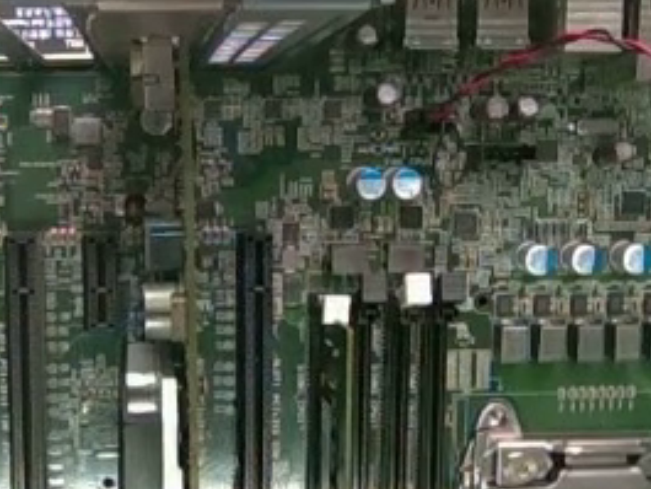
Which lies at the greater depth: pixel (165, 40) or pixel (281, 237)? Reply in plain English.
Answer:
Ranking pixel (165, 40) and pixel (281, 237) by depth, the farther comes out as pixel (281, 237).
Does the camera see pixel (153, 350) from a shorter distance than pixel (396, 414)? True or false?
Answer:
true
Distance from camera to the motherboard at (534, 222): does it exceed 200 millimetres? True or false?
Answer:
true
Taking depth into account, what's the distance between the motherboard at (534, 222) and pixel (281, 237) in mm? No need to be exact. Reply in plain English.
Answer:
In the real scene, the motherboard at (534, 222) and pixel (281, 237) are separated by 69 millimetres, point to point.
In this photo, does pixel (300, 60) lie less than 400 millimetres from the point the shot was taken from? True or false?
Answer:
true
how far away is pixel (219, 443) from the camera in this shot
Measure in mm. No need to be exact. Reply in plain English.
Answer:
The z-distance from the camera to pixel (219, 443) is 262 millimetres.
